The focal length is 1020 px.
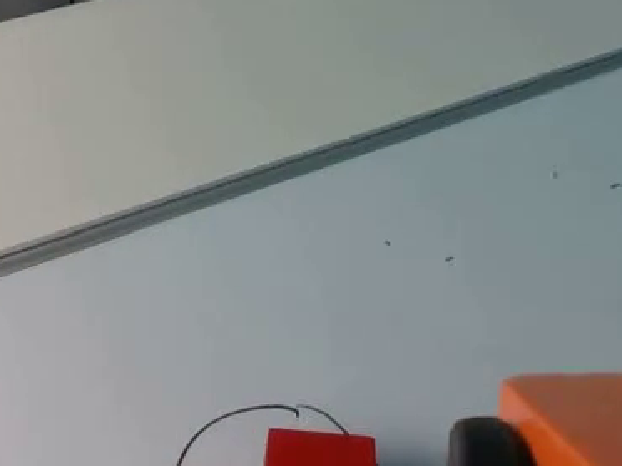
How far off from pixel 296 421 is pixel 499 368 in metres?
0.117

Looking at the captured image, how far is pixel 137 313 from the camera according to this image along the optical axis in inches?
22.10

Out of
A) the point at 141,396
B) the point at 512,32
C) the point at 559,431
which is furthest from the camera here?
the point at 512,32

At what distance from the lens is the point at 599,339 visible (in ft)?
1.898

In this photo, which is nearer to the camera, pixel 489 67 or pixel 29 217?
pixel 29 217

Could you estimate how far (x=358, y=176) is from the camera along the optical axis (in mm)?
639

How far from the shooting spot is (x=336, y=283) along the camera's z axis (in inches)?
23.04

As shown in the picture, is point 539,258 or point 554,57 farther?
point 554,57

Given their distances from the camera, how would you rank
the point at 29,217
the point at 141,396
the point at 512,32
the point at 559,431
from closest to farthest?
the point at 559,431 < the point at 141,396 < the point at 29,217 < the point at 512,32

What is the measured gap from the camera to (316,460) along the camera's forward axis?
0.460m

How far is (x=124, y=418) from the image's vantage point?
0.522 m

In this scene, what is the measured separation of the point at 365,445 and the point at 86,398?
5.92 inches

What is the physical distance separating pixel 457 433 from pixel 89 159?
0.548 meters

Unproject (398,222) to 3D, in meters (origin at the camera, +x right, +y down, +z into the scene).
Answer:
(0.053, -0.006, 0.619)

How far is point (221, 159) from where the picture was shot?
0.644 m

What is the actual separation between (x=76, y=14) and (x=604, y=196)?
38.0 centimetres

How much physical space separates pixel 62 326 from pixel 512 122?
1.058 feet

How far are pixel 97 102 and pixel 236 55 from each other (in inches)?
4.04

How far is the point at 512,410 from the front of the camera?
0.124m

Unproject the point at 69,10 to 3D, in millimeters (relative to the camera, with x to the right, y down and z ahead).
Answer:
(-168, -155, 720)

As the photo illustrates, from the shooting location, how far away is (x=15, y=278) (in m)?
0.568

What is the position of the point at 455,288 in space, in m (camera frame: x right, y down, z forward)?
(0.084, 0.032, 0.592)

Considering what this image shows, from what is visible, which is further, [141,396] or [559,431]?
[141,396]
